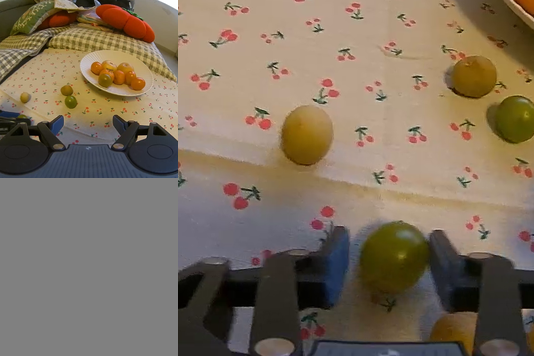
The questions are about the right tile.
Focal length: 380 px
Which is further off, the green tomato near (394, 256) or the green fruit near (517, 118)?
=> green fruit
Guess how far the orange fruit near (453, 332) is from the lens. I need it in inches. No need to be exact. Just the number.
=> 5
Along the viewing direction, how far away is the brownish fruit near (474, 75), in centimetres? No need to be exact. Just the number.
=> 23
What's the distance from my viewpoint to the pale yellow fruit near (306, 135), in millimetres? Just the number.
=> 174
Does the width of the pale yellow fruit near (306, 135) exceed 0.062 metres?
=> No.
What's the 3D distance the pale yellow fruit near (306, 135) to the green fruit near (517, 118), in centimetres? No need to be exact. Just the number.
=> 12
